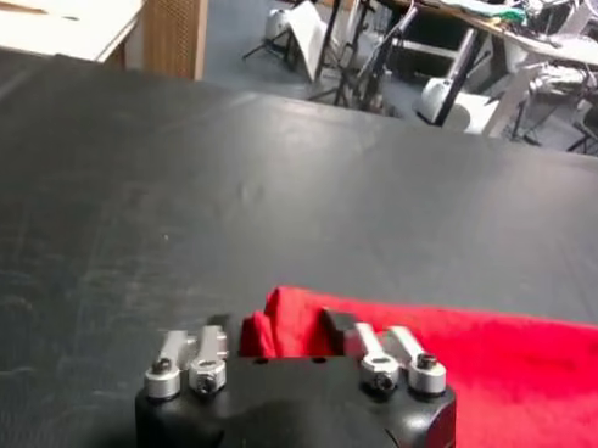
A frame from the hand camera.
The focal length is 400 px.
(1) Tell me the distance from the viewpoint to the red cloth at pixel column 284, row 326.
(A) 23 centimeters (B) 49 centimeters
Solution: A
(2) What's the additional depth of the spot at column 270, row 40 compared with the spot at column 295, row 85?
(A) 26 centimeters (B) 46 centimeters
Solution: B
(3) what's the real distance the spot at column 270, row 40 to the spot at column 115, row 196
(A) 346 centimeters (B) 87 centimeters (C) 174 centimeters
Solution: A
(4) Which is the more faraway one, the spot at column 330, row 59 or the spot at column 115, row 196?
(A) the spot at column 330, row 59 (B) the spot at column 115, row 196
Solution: A
